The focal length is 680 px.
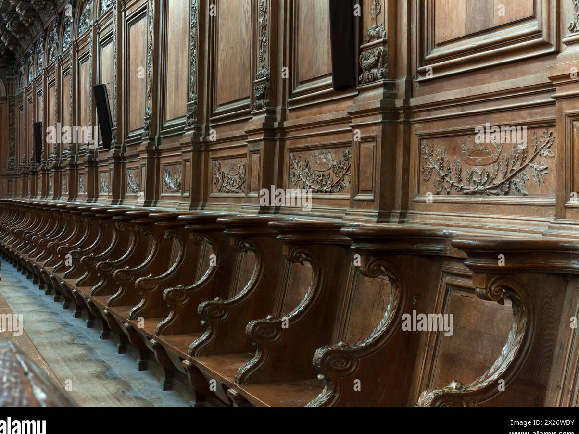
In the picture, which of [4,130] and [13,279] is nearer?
[13,279]

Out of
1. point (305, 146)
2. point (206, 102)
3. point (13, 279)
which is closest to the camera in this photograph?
point (305, 146)

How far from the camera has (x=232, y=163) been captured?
5473 millimetres

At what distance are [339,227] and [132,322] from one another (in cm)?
211

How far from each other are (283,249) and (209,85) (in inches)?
122

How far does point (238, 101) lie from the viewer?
5.41m

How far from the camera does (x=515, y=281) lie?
2000mm

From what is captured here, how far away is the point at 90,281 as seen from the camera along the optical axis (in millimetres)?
6732

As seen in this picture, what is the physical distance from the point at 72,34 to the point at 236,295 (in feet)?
30.0

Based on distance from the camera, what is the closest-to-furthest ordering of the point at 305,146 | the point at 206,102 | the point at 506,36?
the point at 506,36, the point at 305,146, the point at 206,102

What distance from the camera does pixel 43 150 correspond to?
45.2 ft

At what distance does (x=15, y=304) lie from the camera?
806 centimetres

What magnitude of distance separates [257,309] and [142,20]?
5.18 meters

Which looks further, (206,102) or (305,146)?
(206,102)

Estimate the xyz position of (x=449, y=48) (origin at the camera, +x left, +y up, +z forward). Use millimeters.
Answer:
(-727, 767, 3106)

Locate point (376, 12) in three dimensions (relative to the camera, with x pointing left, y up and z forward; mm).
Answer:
(-454, 1068, 3571)

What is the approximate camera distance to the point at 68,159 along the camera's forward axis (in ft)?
37.1

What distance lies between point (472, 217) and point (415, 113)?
679 mm

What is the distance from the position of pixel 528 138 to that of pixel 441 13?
0.91 metres

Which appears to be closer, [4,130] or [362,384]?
[362,384]

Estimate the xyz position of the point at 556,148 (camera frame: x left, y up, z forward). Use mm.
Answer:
(-929, 239, 2378)

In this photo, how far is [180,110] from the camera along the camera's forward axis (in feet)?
21.9

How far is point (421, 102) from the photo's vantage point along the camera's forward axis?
318 cm
